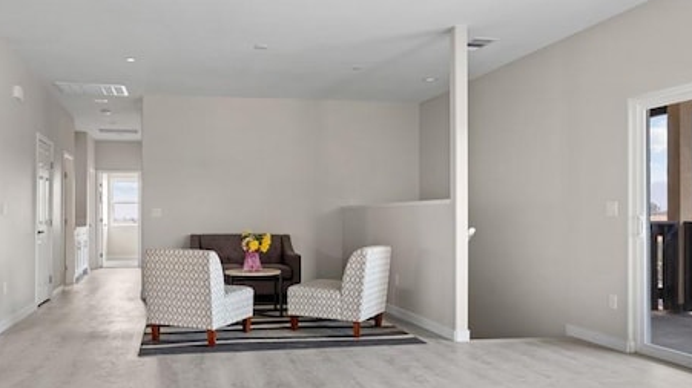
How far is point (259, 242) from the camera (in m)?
5.953
